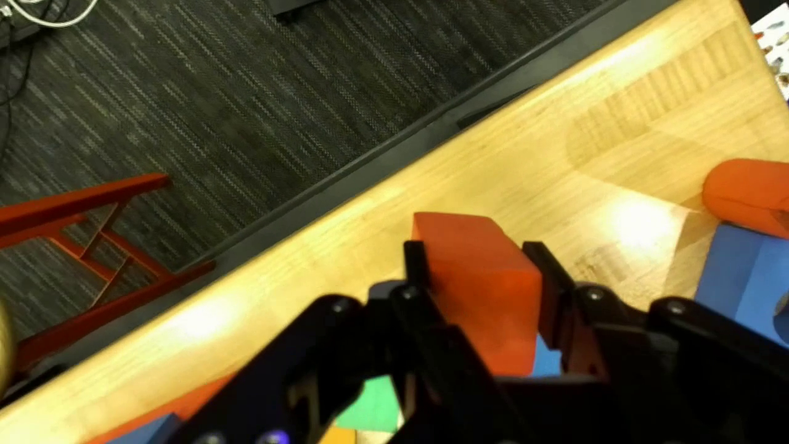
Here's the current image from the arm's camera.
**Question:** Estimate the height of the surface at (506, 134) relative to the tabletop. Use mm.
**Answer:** 0 millimeters

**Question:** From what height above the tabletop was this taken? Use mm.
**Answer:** 278 millimeters

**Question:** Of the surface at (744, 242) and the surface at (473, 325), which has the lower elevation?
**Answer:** The surface at (744, 242)

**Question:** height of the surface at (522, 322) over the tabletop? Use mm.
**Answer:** 143 millimeters

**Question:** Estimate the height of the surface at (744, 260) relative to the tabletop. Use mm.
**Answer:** 28 millimeters

